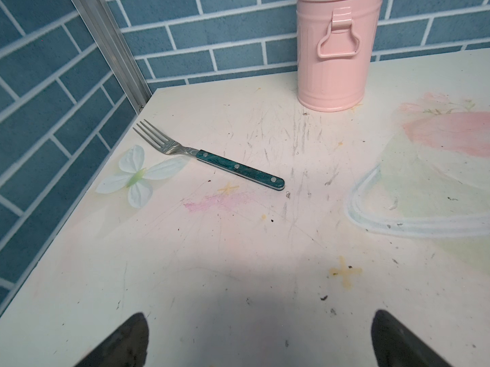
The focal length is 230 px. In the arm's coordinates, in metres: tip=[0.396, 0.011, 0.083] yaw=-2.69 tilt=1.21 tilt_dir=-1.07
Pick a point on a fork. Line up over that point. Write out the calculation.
Fork: at (170, 147)
Where the gripper would land: (270, 357)
Error right in the image ≈ -0.127 m
Error up in the image ≈ 0.226 m
Image right, in the arm's axes = (cos(yaw), sin(yaw)) = (cos(-2.69), sin(-2.69)) = (-0.900, -0.436)
Image up, in the arm's axes = (-sin(yaw), cos(yaw)) = (0.436, -0.900)
Move = error right · image right + error up · image up = -0.127 · (-0.900, -0.436) + 0.226 · (0.436, -0.900) = (0.213, -0.148) m
Target = tip + move = (0.396, 0.011) + (0.213, -0.148) = (0.609, -0.137) m
Length of the move = √(0.213² + (-0.148)²) = 0.259 m
Lined up before the move (within 0.02 m)? 0.259 ≥ 0.02, so no
